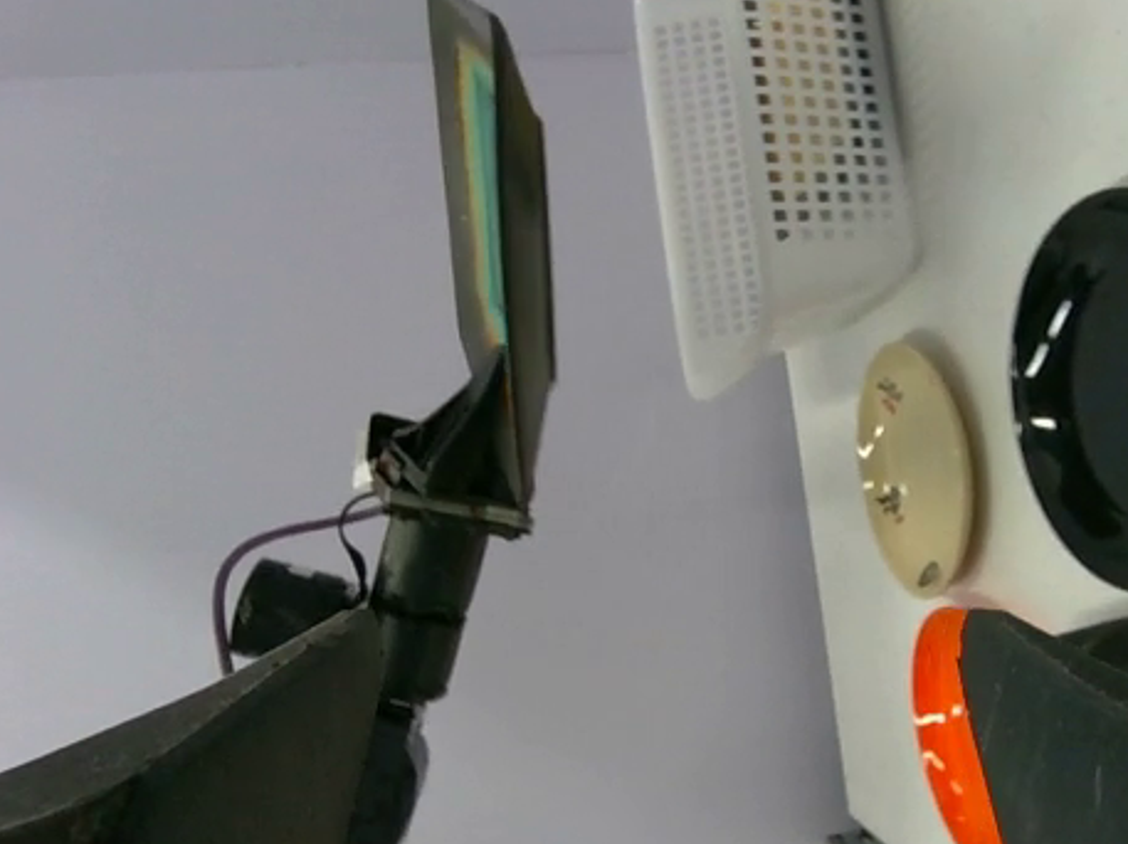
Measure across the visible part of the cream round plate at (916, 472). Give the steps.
True size ~ 14.9 cm
Edges: (899, 341), (931, 596)
Size in the image = sqrt((931 - 899)**2 + (596 - 341)**2) = 257 px
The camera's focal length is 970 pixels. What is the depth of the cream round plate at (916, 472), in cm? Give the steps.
Distance from the camera = focal length * true size / size in the image = 970 * 14.9 / 257 = 56.2 cm
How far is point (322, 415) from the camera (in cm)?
82.9
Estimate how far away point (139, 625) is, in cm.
79.9
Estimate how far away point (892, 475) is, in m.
0.623
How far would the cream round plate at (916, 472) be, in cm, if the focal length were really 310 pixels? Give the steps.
Distance from the camera = focal length * true size / size in the image = 310 * 14.9 / 257 = 18.0 cm
